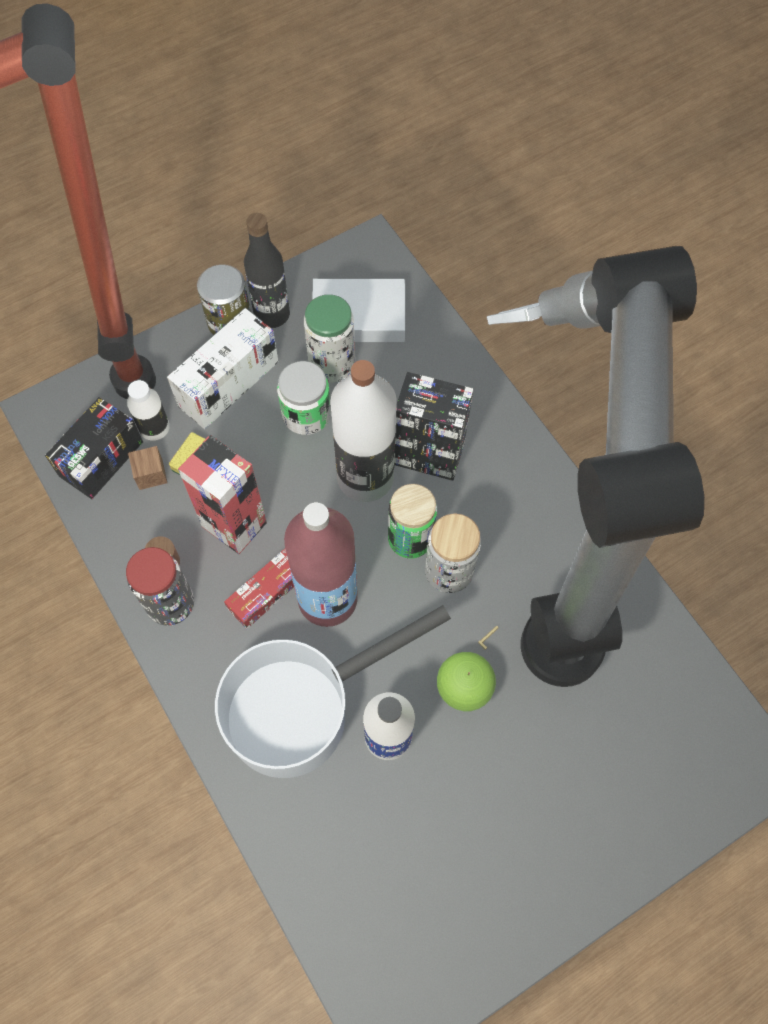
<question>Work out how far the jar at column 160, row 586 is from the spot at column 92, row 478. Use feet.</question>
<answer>1</answer>
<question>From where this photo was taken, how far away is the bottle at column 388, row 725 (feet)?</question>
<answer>4</answer>
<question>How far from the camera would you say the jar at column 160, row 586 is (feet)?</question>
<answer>4</answer>
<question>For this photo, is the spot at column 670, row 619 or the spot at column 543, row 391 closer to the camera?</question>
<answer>spot at column 670, row 619</answer>
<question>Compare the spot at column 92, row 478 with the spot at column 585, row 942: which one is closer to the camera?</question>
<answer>spot at column 585, row 942</answer>
